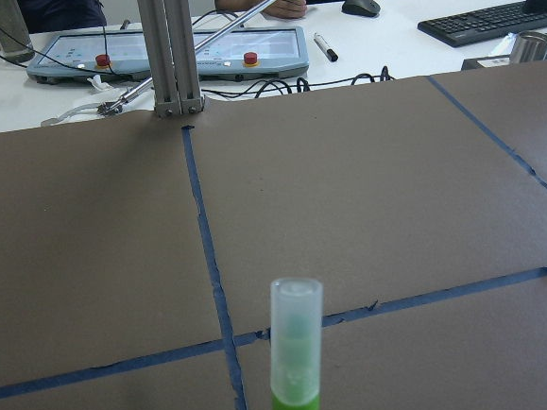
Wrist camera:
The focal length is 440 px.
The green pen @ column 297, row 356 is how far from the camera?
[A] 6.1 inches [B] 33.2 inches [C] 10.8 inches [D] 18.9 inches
[A]

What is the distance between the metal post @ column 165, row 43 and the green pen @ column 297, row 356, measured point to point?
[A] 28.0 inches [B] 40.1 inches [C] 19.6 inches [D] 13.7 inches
[C]

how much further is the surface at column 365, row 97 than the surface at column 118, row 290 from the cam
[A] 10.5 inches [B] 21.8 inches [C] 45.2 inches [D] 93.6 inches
[A]

